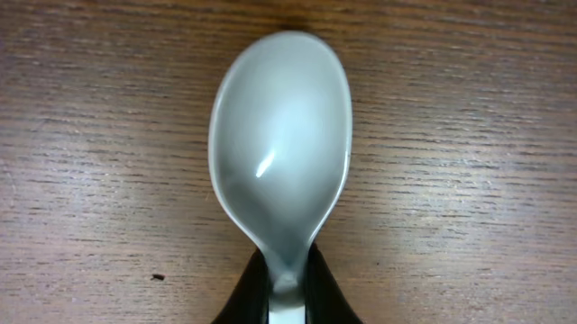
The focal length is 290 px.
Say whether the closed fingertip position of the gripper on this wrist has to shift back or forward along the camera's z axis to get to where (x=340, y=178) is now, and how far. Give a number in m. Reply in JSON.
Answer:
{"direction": "back", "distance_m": 0.017}

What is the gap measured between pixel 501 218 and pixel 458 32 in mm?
60

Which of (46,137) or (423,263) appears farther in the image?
(423,263)

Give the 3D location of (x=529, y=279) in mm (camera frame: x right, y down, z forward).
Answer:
(86, 42, 104)

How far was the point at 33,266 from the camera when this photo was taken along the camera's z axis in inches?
3.84

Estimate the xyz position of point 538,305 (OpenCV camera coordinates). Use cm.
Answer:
(9.6, 5.5, 11.2)

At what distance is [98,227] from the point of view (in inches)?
3.51

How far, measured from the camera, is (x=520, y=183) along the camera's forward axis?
0.273 ft

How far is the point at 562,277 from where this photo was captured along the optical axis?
104mm

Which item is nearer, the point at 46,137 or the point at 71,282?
the point at 46,137

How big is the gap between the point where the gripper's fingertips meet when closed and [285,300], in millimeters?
11

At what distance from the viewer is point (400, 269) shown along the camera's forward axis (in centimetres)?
10.0

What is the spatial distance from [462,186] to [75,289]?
0.439 ft

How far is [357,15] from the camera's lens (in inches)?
2.41

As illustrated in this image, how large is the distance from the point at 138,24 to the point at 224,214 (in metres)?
0.053

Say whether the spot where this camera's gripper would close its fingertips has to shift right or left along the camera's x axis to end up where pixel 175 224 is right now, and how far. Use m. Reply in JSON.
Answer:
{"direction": "left", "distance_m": 0.034}

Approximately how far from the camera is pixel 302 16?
2.41 inches

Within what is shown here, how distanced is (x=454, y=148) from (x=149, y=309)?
0.118 meters

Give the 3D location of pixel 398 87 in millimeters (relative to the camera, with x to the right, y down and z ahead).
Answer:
(26, -18, 69)

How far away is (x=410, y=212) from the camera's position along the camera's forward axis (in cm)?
8.8

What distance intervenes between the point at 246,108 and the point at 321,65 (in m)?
0.020

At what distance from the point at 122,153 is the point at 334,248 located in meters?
0.069

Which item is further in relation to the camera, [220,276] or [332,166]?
[220,276]

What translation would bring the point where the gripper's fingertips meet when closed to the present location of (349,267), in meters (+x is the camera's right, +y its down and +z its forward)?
(0.021, 0.002, 0.004)

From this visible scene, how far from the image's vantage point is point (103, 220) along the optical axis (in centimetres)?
8.8
